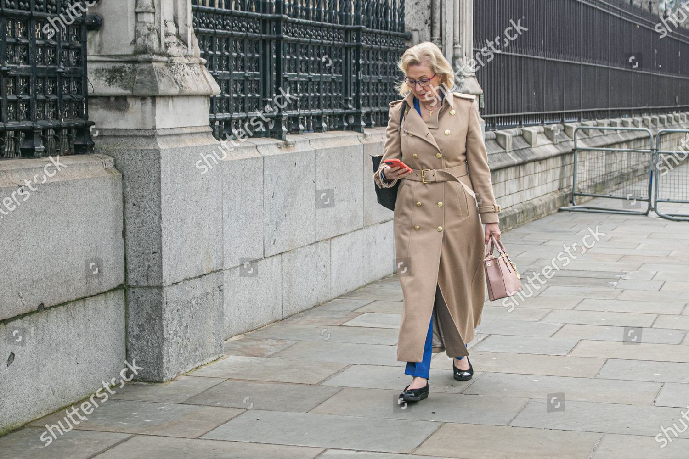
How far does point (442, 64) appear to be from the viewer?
214 inches

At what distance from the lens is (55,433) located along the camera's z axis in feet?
16.3

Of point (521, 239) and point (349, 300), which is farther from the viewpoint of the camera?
point (521, 239)

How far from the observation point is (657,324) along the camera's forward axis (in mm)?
7469

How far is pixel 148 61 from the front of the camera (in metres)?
5.77

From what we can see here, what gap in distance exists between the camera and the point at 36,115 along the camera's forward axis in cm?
543

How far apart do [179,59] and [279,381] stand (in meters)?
1.96

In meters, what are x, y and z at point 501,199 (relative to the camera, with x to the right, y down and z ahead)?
(1.98, -0.37, 12.94)

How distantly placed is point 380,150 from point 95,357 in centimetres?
445

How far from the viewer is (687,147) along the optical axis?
83.8 feet

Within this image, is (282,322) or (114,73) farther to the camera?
(282,322)

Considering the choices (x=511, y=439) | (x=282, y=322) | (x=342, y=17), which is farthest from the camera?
(x=342, y=17)

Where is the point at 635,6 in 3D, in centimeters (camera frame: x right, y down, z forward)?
(659, -505, 2317)

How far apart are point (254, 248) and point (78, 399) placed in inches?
81.2

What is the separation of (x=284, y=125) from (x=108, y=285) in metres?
2.54

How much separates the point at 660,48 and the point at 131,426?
23.8 meters

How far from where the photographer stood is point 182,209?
5953mm

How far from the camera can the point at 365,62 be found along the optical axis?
9570mm

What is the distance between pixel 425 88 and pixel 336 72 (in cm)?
365

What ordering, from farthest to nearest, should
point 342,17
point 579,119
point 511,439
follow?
point 579,119
point 342,17
point 511,439

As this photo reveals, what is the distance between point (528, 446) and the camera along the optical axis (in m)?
4.68

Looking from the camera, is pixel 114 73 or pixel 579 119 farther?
pixel 579 119

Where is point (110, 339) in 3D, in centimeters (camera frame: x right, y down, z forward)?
(-130, 62, 571)
